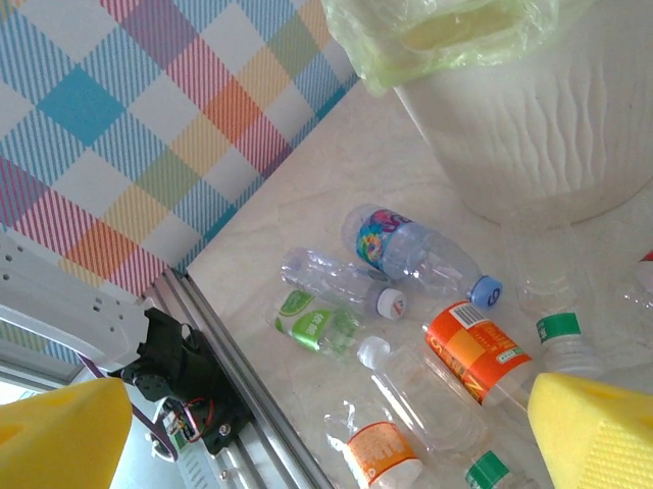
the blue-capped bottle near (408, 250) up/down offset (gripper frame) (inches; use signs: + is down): 4.8
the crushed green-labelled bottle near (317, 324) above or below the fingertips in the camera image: above
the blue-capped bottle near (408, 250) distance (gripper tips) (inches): 13.9
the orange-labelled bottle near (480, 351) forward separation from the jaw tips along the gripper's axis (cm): 19.3
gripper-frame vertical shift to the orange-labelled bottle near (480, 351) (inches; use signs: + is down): 6.1
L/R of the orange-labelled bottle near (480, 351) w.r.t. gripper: right
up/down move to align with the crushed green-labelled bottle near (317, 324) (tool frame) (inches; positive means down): 8.0
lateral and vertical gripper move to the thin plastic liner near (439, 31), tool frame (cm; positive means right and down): [7.4, -8.4]
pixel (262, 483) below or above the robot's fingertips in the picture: below
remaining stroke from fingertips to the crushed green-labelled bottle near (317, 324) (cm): 29.3
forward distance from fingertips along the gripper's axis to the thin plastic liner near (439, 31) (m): 0.227
